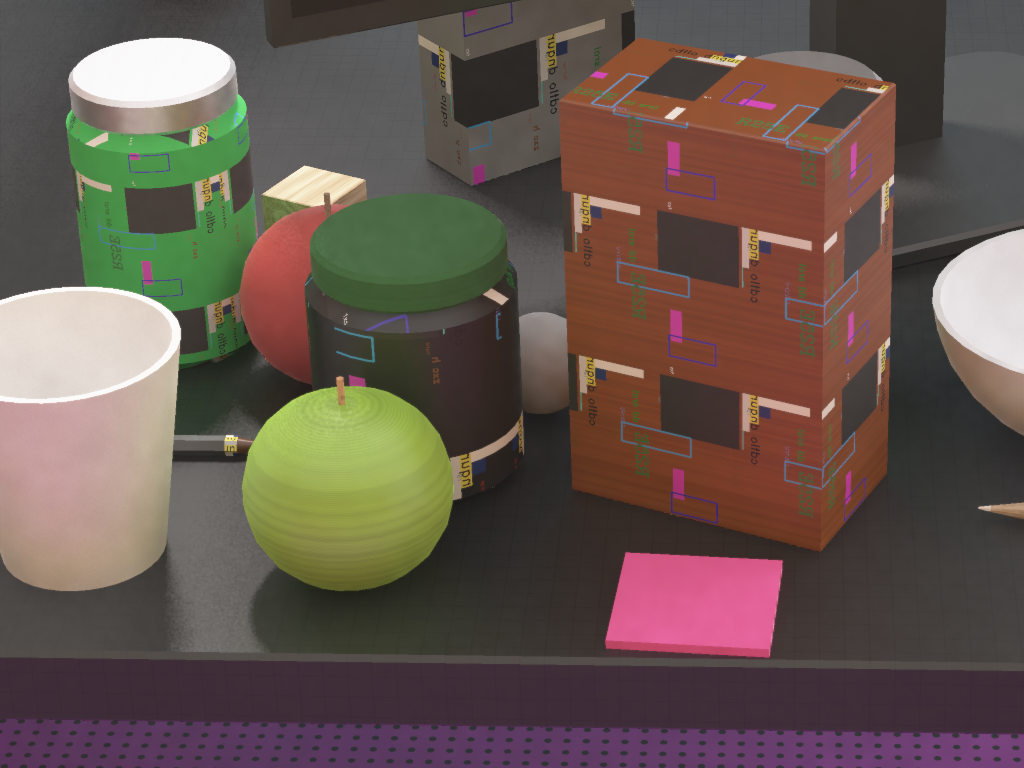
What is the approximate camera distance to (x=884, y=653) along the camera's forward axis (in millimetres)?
1069

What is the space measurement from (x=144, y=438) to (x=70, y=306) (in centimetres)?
7.4

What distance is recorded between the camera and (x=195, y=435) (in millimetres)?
1203

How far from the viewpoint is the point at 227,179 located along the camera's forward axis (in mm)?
1232

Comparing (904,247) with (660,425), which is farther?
(904,247)

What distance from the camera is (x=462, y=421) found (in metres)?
1.14

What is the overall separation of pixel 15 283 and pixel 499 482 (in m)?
0.28

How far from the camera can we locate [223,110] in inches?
48.17

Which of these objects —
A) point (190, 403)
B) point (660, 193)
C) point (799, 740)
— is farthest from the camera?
point (799, 740)

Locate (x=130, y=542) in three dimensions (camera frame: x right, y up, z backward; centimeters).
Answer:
(-13.8, -5.7, -112.0)

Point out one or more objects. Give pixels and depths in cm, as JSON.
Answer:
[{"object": "jar", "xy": [166, 184], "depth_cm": 121.8}]

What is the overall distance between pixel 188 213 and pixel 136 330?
9.9 cm

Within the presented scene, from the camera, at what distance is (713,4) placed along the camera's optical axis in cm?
158.0

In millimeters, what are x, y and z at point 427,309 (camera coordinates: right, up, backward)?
(-30, 27, -1119)

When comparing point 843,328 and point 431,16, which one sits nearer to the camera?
point 843,328

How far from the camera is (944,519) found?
114.3cm

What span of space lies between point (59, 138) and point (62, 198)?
0.217 feet

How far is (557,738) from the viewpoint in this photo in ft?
7.02
